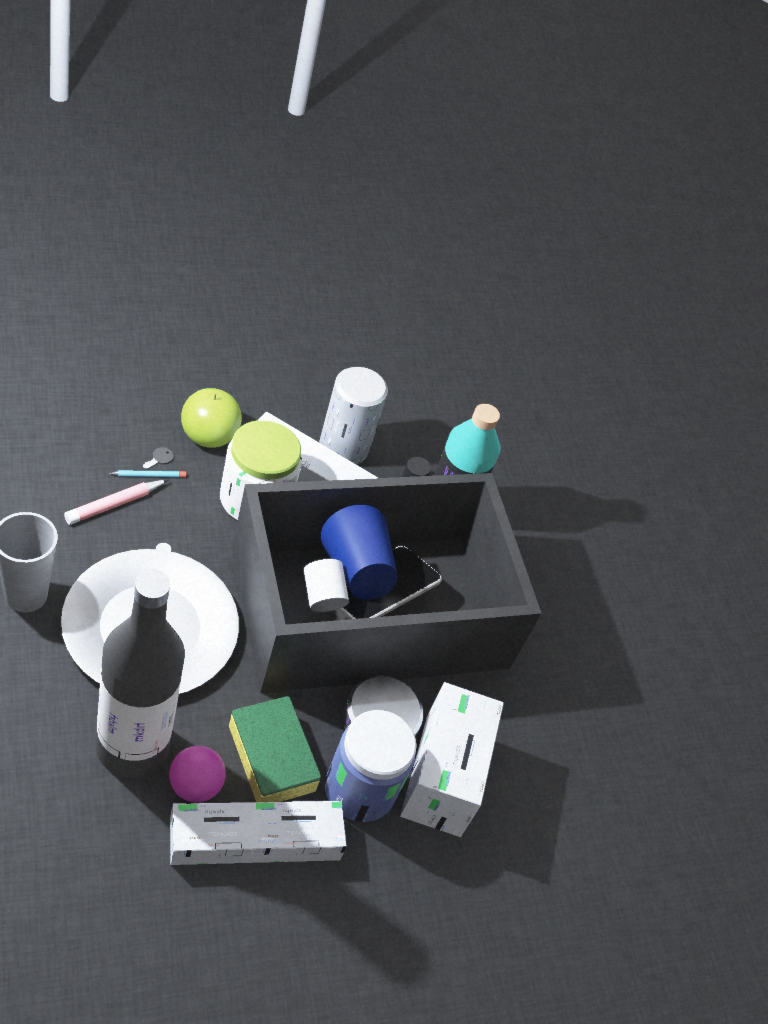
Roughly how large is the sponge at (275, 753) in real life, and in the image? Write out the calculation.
Actual size: about 10.5 cm
Edges: (258, 704), (291, 797)
Size in the image = sqrt((291 - 258)^2 + (797 - 704)^2) = 99 px
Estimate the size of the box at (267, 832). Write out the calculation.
Actual size: about 17.4 cm
Edges: (170, 834), (344, 831)
Size in the image = sqrt((344 - 170)^2 + (834 - 831)^2) = 174 px
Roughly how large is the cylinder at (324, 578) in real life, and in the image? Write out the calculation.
Actual size: about 5.7 cm
Edges: (322, 560), (330, 610)
Size in the image = sqrt((330 - 322)^2 + (610 - 560)^2) = 51 px
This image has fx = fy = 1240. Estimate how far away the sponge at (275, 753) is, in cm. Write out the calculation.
Distance = focal length * actual size / size in the image = 1240 * 10.5 / 99 = 131.5 cm
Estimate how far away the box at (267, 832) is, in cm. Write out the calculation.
Distance = focal length * actual size / size in the image = 1240 * 17.4 / 174 = 124.0 cm
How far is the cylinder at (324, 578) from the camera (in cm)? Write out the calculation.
Distance = focal length * actual size / size in the image = 1240 * 5.7 / 51 = 138.6 cm
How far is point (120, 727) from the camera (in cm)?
120.2
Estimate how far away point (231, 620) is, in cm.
140.7
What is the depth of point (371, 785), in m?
1.234
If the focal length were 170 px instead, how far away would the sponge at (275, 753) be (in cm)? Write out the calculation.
Distance = focal length * actual size / size in the image = 170 * 10.5 / 99 = 18.0 cm
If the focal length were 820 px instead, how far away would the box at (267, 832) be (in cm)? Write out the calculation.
Distance = focal length * actual size / size in the image = 820 * 17.4 / 174 = 82.0 cm
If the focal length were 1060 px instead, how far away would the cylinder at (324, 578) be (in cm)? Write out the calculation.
Distance = focal length * actual size / size in the image = 1060 * 5.7 / 51 = 118.5 cm
